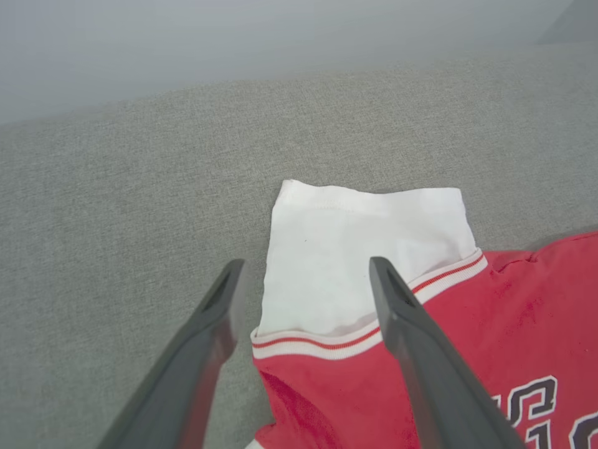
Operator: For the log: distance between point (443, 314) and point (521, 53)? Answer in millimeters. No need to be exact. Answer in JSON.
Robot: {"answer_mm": 310}
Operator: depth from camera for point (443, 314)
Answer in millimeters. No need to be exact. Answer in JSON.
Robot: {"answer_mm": 206}
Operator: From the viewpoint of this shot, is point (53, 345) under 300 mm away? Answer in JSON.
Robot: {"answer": true}
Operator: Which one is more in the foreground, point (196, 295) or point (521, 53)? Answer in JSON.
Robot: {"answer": "point (196, 295)"}
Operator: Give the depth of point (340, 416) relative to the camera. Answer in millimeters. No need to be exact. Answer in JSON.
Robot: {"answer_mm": 175}
